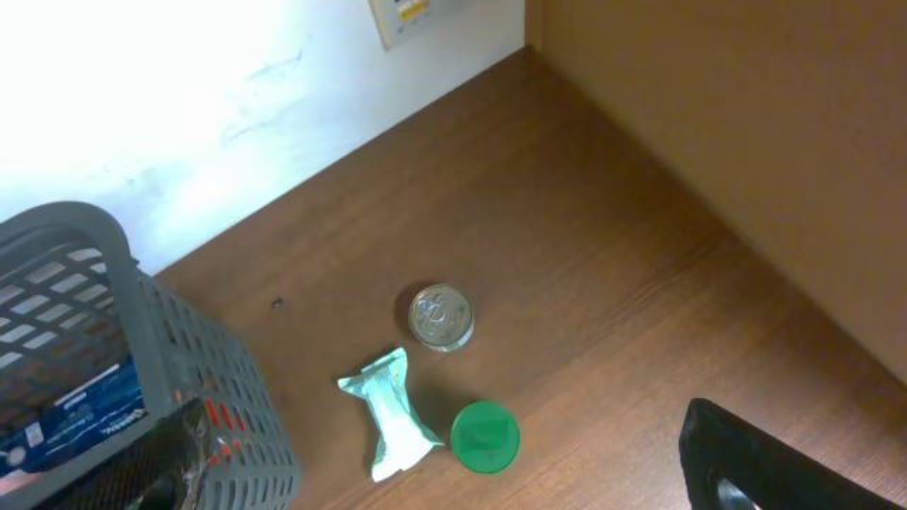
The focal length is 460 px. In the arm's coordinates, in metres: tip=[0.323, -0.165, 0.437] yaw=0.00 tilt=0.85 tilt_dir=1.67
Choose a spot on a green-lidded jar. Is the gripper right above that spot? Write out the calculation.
Green-lidded jar: pixel (486, 429)
Where the gripper would land: (493, 447)
Offset right in the image ~ -0.006 m
Offset up in the image ~ 0.016 m
Image right, in the arm's axes = (cos(yaw), sin(yaw)) = (cos(0.00), sin(0.00)) = (1.000, 0.000)
Image up, in the arm's axes = (-sin(yaw), cos(yaw)) = (0.000, 1.000)
Move = offset right * image right + offset up * image up = -0.006 * (1.000, 0.000) + 0.016 * (0.000, 1.000) = (-0.006, 0.016) m
New position = tip + move = (0.323, -0.165) + (-0.006, 0.016) = (0.317, -0.149) m
Length of the move = sqrt((-0.006)**2 + 0.016**2) = 0.017 m
Lined up (within 0.02 m)? 0.017 < 0.02, so yes
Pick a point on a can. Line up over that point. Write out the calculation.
Can: pixel (442, 320)
Where the gripper would land: (493, 447)
Offset right in the image ~ -0.057 m
Offset up in the image ~ 0.137 m
Image right, in the arm's axes = (cos(yaw), sin(yaw)) = (cos(0.00), sin(0.00)) = (1.000, 0.000)
Image up, in the arm's axes = (-sin(yaw), cos(yaw)) = (0.000, 1.000)
Move = offset right * image right + offset up * image up = -0.057 * (1.000, 0.000) + 0.137 * (0.000, 1.000) = (-0.057, 0.137) m
New position = tip + move = (0.323, -0.165) + (-0.057, 0.137) = (0.266, -0.028) m
Length of the move = sqrt((-0.057)**2 + 0.137**2) = 0.148 m
Lined up before the move (within 0.02 m)? 0.148 >= 0.02, so no
